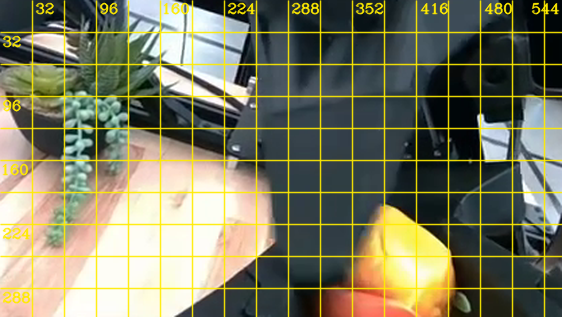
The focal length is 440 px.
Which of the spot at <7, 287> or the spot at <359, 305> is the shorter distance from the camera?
Comparing how far the spot at <7, 287> and the spot at <359, 305> are from the camera, the nearer is the spot at <359, 305>.
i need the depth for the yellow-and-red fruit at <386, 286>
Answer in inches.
The photo places the yellow-and-red fruit at <386, 286> at a depth of 2.9 inches.
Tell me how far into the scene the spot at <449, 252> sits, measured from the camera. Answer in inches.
In this image, the depth of the spot at <449, 252> is roughly 3.3 inches.
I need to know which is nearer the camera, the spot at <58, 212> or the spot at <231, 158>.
In this photo, of the spot at <58, 212> and the spot at <231, 158>, the one closer to the camera is the spot at <58, 212>.
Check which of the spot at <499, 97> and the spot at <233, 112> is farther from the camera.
In this photo, of the spot at <499, 97> and the spot at <233, 112>, the more distant one is the spot at <233, 112>.
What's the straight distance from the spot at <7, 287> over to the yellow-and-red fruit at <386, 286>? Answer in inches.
The Euclidean distance from the spot at <7, 287> to the yellow-and-red fruit at <386, 286> measures 13.3 inches.
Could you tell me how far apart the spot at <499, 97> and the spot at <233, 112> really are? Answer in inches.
The distance from the spot at <499, 97> to the spot at <233, 112> is 16.8 inches.
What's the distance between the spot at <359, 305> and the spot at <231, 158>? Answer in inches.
The estimated distance from the spot at <231, 158> to the spot at <359, 305> is 17.2 inches.
